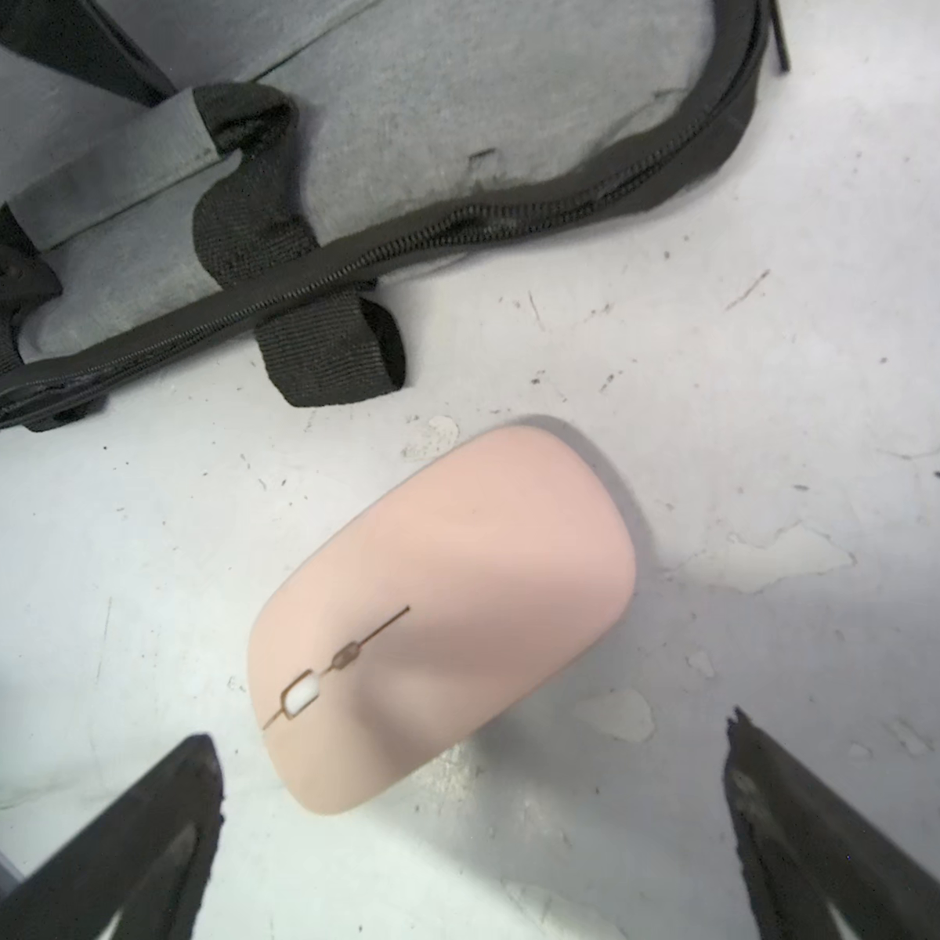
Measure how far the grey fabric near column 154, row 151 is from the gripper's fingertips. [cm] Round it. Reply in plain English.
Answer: Straight-line range from the fingertips to the grey fabric near column 154, row 151: 19 centimetres.
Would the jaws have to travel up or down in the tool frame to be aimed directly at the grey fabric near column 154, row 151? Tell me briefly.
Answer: Go up.
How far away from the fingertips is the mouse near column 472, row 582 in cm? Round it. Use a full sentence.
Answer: From the fingertips, the distance to the mouse near column 472, row 582 comes to 4 centimetres.
